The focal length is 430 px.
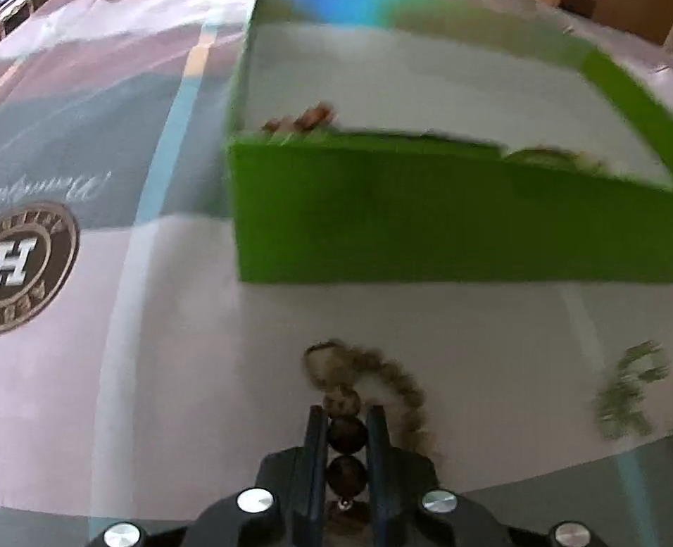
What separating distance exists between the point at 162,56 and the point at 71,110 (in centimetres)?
9.5

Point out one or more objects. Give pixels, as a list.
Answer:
- brown bead bracelet [379,382]

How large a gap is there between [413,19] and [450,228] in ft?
0.677

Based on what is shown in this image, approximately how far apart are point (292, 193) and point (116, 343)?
0.092 meters

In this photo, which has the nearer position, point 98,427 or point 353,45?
point 98,427

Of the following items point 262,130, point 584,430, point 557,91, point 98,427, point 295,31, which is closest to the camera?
point 98,427

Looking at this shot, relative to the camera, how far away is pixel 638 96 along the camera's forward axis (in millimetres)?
247

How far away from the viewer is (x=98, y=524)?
112 millimetres

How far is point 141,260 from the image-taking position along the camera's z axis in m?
0.181

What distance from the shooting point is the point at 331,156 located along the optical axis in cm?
13.0

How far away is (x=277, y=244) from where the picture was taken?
161mm

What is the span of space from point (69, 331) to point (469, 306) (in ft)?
0.573

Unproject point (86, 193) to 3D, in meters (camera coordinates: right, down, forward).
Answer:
(-0.135, -0.046, 0.206)

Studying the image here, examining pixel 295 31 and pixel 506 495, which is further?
pixel 295 31

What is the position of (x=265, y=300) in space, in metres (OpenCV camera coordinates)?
(-0.029, 0.011, 0.176)

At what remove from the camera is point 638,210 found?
0.523 ft

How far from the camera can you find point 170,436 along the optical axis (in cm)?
13.7

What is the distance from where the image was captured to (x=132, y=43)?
0.328 meters
